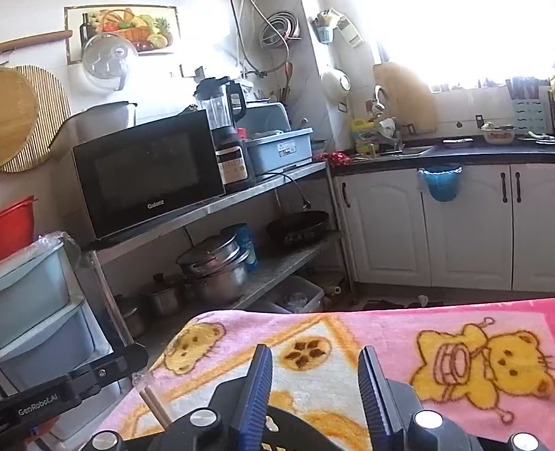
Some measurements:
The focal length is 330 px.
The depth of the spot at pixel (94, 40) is 41.1 in.
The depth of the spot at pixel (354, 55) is 73.7 in.
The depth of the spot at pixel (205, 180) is 36.3 in.
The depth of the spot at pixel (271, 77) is 72.0 in.
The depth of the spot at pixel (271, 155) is 54.3 in.
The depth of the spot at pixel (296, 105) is 74.1 in.
